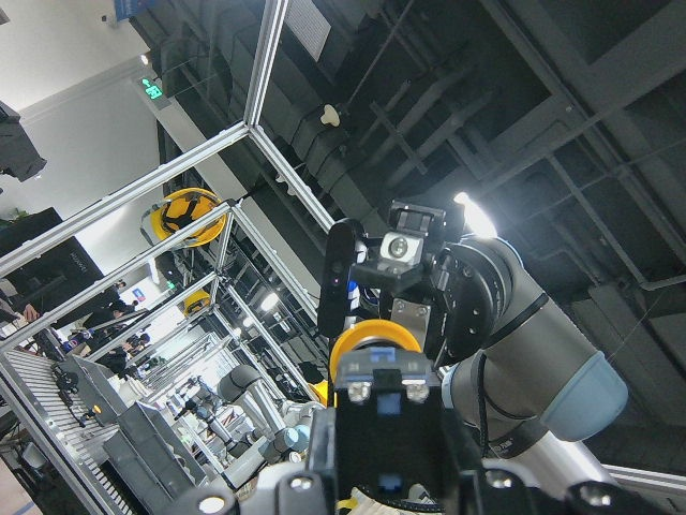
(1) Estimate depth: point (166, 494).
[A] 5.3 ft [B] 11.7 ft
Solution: [A]
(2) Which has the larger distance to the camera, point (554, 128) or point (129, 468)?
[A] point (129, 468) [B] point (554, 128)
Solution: [B]
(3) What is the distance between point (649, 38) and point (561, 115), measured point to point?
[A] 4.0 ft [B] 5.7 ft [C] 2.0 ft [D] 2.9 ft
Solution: [C]
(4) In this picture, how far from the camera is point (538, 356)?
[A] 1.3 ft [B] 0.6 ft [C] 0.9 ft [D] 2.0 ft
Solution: [A]
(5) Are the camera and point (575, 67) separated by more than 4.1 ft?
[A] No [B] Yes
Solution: [B]
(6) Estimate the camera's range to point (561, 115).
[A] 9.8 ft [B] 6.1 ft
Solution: [A]
